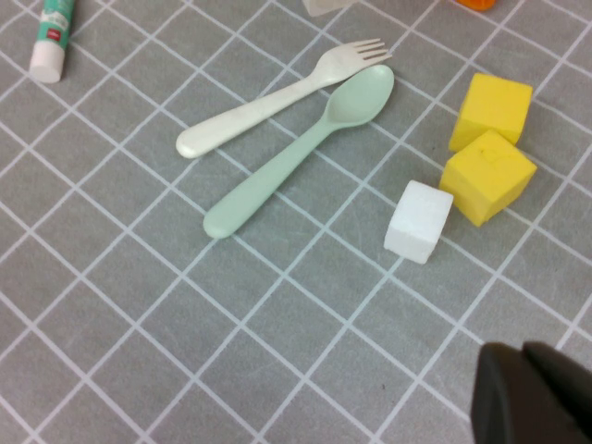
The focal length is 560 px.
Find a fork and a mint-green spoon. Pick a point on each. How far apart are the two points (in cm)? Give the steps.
Fork: at (346, 59), depth ≈ 38.4 cm
Mint-green spoon: at (356, 102), depth ≈ 37.6 cm
Offset in the image plane ≈ 3.1 cm
Depth offset = 38.4 - 37.6 = 0.8 cm
Straight-line distance = √(offset in the image plane² + depth offset²) = √(3.1² + 0.8²) = 3.2 cm
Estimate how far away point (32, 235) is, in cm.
35.7
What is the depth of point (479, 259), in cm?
33.7
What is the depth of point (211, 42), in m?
0.407
